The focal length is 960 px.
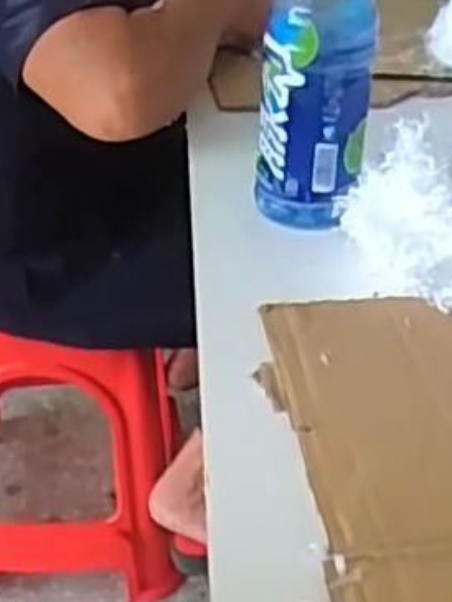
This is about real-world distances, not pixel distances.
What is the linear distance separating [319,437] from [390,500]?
5.3cm

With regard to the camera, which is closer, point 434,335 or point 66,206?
point 434,335

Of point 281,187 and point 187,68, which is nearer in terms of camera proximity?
point 281,187

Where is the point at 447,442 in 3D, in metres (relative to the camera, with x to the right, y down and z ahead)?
(0.109, 0.070, 0.484)

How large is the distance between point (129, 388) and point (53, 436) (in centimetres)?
49.4

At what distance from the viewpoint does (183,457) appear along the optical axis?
1272 mm

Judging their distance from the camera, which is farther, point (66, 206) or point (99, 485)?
point (99, 485)

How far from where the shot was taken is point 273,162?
2.185 feet

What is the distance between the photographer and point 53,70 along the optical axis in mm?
787

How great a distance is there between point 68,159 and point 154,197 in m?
0.102

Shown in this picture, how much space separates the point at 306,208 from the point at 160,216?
0.409 m

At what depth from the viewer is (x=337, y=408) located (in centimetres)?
50.8

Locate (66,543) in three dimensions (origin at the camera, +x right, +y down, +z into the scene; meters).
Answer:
(-0.223, 0.339, 1.340)

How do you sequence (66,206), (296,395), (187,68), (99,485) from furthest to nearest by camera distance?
(99,485) > (66,206) > (187,68) > (296,395)

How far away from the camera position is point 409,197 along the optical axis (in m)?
0.576

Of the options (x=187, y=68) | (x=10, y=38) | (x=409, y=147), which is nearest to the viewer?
(x=409, y=147)

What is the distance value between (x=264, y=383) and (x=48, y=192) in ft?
1.885

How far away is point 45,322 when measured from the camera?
1114mm

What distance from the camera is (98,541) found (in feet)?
4.398

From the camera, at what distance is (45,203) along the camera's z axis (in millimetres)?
1042

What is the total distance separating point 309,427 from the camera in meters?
0.496

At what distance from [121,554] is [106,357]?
299mm

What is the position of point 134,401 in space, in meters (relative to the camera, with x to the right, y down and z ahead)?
(-0.124, 0.135, 1.291)
